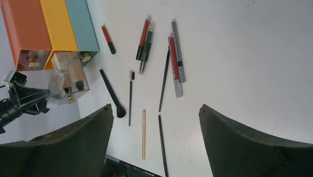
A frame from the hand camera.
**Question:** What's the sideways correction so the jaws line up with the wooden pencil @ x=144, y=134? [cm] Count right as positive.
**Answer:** -3.8

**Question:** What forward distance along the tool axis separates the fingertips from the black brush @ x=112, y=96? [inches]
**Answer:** 9.2

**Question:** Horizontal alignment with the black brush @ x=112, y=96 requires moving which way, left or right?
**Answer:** left

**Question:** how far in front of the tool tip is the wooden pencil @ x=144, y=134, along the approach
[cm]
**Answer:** 10.3

